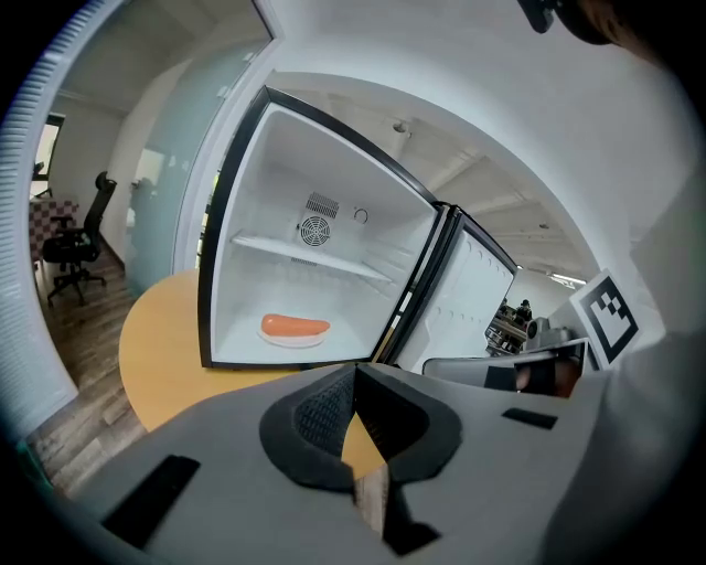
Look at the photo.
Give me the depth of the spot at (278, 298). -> About 46.2 centimetres from the camera.
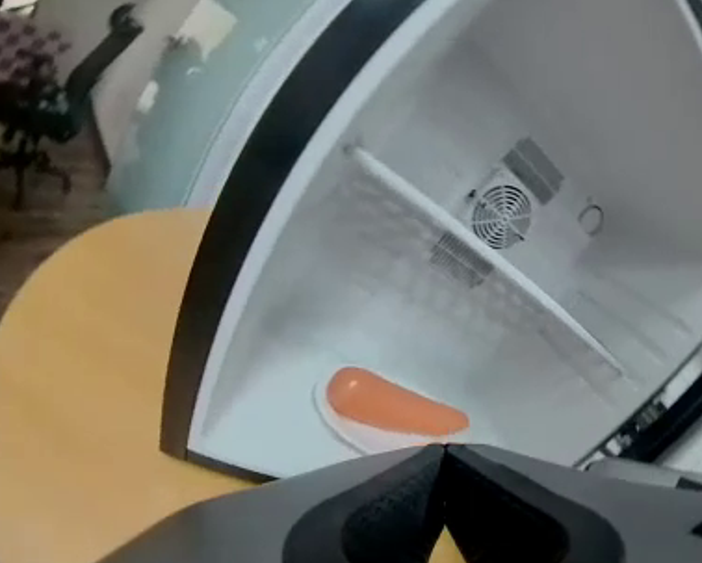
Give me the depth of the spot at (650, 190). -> About 18.3 centimetres from the camera.
